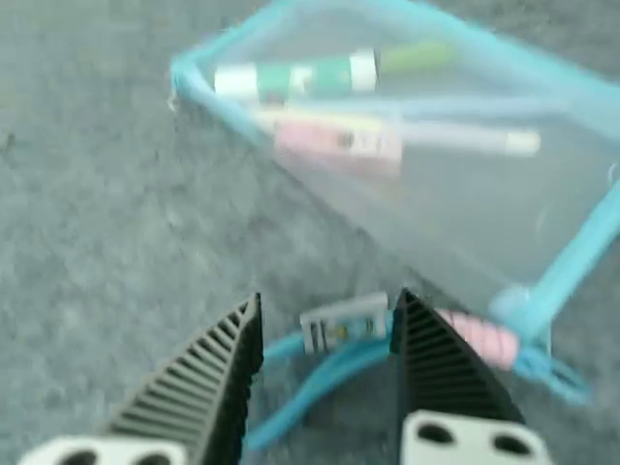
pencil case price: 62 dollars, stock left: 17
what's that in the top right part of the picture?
a clear pouch with light blue edges

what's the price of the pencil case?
the pencil case costs 62 dollars.

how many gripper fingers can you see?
there are two gripper fingers.

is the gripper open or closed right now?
it's open, with a gap between the fingers.

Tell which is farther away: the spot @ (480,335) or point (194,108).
point (194,108)

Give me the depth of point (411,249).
0.188 m

